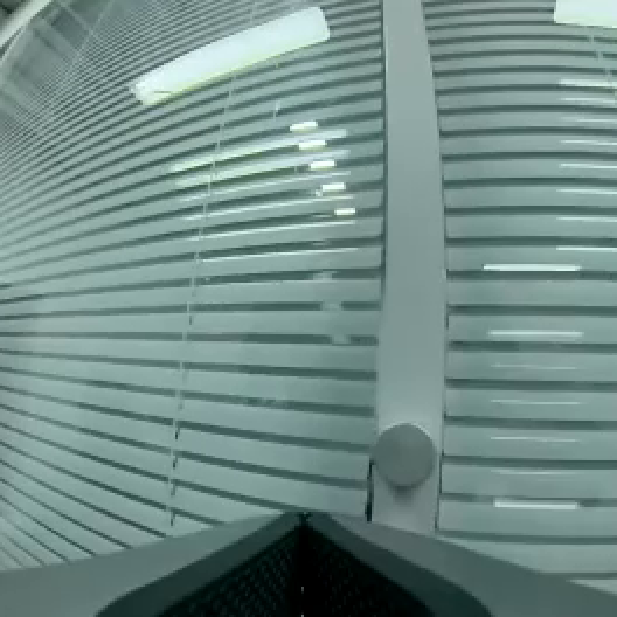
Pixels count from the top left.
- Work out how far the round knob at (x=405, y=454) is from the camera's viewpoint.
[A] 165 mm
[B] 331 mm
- [A] 165 mm
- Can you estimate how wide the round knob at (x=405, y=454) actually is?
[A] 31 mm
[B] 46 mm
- [A] 31 mm
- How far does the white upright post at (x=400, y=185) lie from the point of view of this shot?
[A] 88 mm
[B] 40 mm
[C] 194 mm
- [C] 194 mm
